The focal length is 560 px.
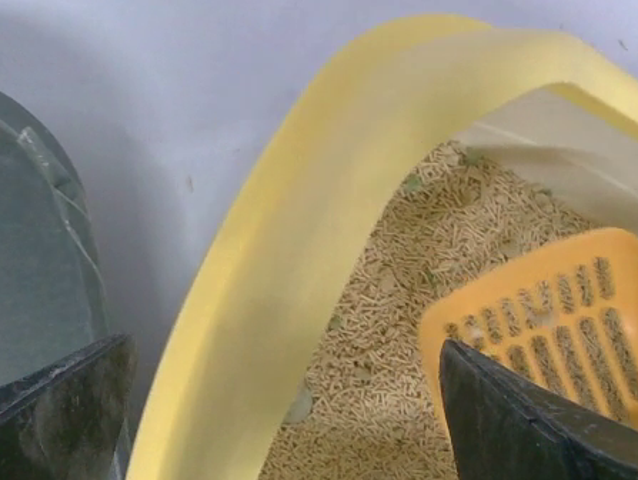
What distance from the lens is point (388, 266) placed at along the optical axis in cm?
29.2

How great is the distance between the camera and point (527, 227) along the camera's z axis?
307 mm

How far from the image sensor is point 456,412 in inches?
5.47

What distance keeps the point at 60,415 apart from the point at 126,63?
0.225 metres

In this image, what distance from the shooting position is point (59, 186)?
268 millimetres

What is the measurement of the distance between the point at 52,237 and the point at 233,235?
12.6 cm

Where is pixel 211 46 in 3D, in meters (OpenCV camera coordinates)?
(-0.054, -0.097, 0.287)

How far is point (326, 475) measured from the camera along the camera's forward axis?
0.293 metres

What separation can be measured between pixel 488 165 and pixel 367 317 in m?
0.103

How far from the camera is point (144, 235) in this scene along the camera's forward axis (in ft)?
0.926

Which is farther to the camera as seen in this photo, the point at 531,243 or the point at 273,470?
the point at 531,243

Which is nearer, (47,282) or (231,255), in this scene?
(231,255)

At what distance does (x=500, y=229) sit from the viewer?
30.2cm

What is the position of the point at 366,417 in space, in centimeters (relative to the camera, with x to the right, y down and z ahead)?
(2.6, 9.6, 29.6)

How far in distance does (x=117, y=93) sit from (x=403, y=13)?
0.155 meters

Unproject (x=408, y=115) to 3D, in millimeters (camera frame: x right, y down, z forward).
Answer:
(28, -38, 176)

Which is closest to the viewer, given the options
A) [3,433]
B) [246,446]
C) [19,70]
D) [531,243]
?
[3,433]

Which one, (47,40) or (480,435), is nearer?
(480,435)

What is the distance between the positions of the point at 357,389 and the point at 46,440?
0.230 metres

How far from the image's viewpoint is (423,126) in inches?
6.86

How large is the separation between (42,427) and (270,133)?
22.7 cm

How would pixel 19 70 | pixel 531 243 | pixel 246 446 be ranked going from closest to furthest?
1. pixel 246 446
2. pixel 19 70
3. pixel 531 243

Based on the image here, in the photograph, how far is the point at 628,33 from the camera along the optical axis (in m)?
0.342
